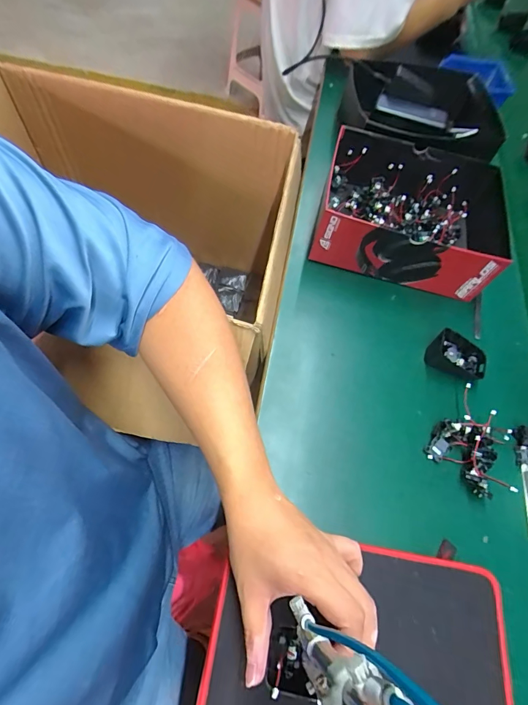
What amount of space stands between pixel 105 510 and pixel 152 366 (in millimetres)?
137

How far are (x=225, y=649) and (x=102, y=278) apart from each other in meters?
0.331

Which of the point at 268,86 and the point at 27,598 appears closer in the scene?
the point at 27,598

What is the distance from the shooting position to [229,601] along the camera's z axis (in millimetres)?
338

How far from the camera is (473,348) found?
0.458m

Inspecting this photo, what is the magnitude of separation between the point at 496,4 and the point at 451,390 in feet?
3.232

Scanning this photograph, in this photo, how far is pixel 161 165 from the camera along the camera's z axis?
2.136ft

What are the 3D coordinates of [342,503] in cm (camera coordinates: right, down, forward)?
(8.2, 15.9, 39.1)

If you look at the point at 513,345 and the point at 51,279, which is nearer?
the point at 51,279

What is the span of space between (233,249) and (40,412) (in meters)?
0.582

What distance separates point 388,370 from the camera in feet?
1.532

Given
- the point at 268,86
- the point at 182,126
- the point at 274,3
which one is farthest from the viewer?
the point at 268,86

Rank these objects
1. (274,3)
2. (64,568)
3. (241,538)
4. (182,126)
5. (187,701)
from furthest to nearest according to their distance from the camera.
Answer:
(274,3), (182,126), (187,701), (241,538), (64,568)

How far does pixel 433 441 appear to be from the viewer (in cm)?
41.8

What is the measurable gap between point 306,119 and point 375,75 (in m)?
0.214

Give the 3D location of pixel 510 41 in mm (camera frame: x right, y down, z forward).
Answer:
(544, -685, 822)

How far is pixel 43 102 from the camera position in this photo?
58.9 centimetres

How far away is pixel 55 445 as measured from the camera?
0.900 ft

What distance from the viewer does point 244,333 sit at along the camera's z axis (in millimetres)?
418

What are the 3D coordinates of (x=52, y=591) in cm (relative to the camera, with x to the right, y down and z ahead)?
(-14.8, 16.7, 26.0)

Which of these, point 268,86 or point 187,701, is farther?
point 268,86

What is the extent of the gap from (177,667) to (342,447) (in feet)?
1.133

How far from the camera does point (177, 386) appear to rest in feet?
1.130
